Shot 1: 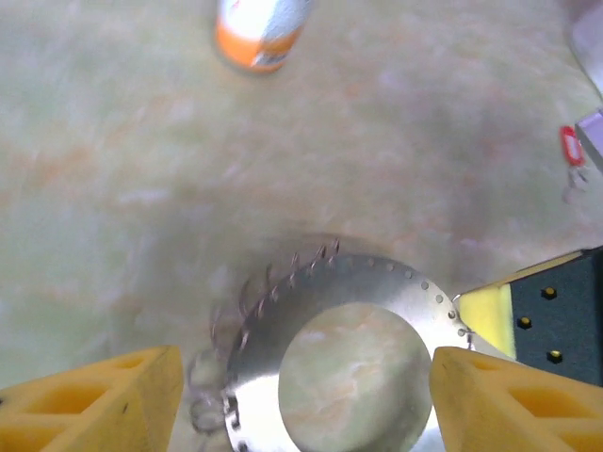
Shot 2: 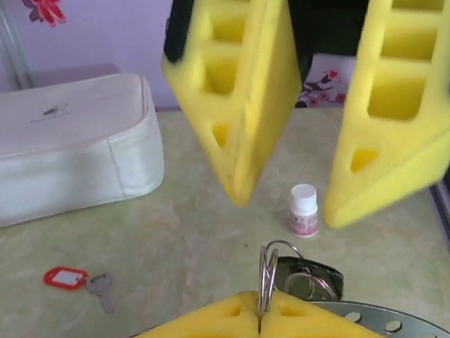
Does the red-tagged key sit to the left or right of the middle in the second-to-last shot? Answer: Right
